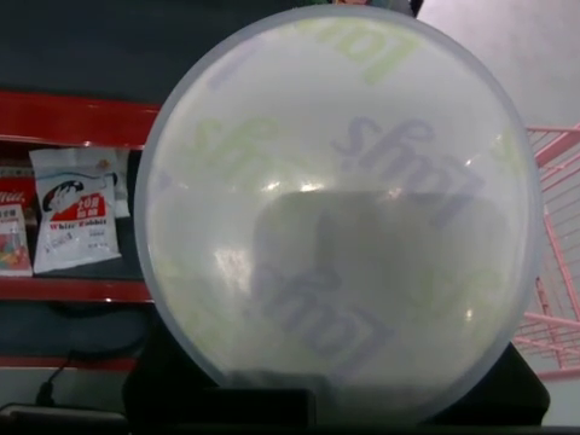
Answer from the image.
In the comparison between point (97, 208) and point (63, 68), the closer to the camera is point (63, 68).
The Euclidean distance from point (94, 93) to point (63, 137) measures 4.7cm.
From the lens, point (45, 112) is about 30.8cm away.
